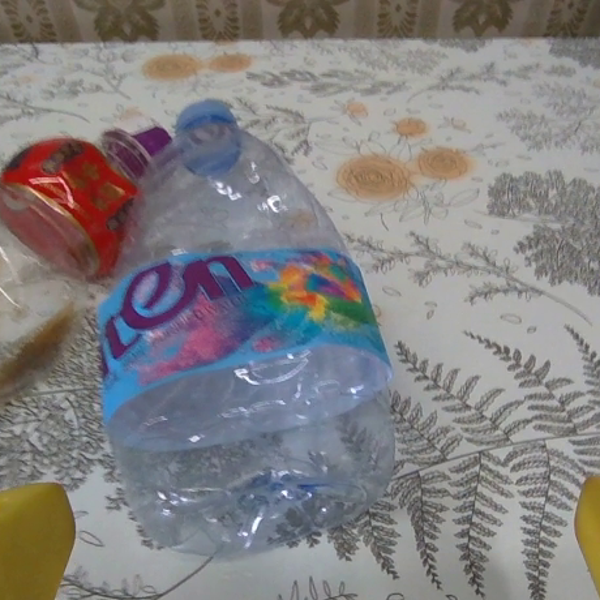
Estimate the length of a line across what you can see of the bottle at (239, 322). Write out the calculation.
Physical span ~ 8.6 cm
Endpoints: (103, 366), (363, 284)
Span in pixels = sqrt((363 - 103)**2 + (366 - 284)**2) = 273 px
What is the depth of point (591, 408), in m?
0.188
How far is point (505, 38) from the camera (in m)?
0.422
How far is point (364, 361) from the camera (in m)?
0.148
